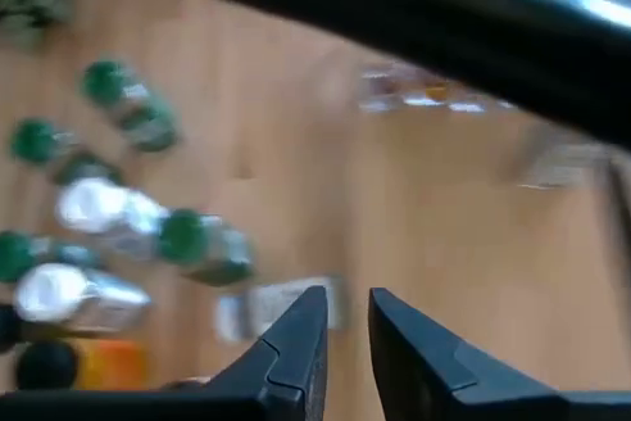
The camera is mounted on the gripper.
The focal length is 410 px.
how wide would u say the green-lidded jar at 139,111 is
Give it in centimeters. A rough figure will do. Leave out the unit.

5

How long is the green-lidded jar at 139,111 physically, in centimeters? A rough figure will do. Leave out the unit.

11

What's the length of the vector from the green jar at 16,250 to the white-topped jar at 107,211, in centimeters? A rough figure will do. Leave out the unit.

8

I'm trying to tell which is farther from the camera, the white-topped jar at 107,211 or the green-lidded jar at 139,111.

green-lidded jar

